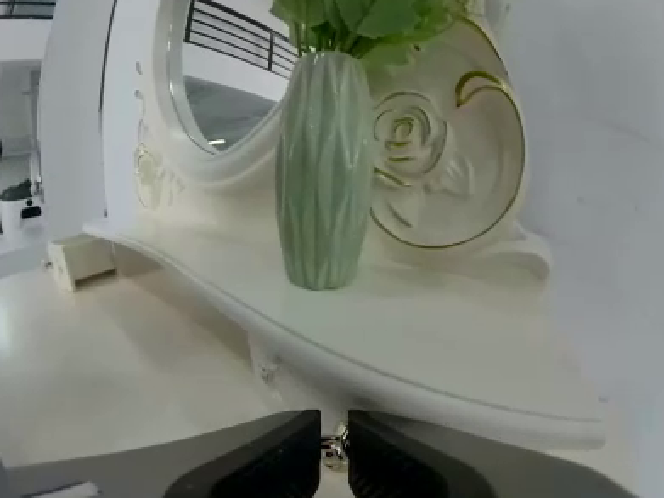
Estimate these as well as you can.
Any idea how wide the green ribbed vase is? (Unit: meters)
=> 0.046 meters
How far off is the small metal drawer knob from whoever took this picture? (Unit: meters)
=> 0.098 meters
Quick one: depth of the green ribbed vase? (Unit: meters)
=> 0.109 meters
